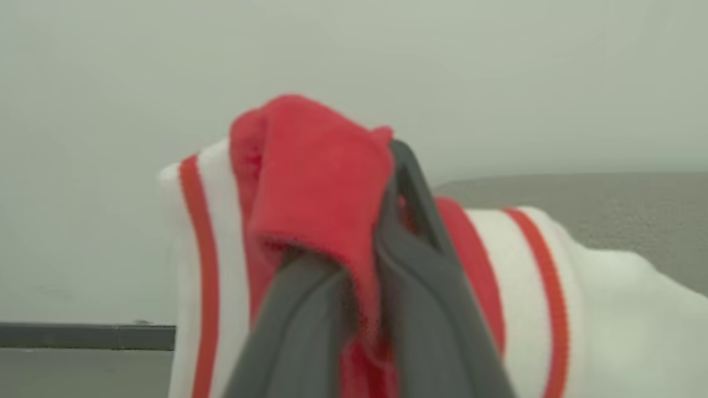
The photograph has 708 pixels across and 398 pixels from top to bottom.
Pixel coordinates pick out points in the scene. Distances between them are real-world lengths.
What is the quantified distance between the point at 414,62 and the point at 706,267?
0.924 feet

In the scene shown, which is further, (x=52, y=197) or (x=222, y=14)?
(x=52, y=197)

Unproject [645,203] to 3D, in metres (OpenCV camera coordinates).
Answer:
(0.243, 0.004, 0.521)

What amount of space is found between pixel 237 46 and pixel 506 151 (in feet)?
0.915

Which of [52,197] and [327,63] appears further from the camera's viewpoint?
[52,197]

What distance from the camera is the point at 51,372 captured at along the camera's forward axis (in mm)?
835

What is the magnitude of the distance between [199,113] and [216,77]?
4.8 centimetres

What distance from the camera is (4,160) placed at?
2.200 ft

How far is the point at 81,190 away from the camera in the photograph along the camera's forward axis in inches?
27.05

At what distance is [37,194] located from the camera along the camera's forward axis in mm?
696

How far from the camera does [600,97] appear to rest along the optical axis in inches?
22.13

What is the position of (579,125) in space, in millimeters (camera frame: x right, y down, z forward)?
(213, -69, 583)

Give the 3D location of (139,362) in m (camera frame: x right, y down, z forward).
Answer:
(-0.288, 0.220, 0.847)

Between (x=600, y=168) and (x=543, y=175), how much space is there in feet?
0.178

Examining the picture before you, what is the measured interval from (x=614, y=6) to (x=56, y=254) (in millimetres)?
670

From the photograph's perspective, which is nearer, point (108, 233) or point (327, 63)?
point (327, 63)

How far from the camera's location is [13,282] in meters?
0.785

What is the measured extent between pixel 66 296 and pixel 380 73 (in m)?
0.513

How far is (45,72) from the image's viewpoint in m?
0.598

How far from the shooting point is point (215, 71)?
1.910ft

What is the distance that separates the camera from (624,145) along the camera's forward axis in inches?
23.27
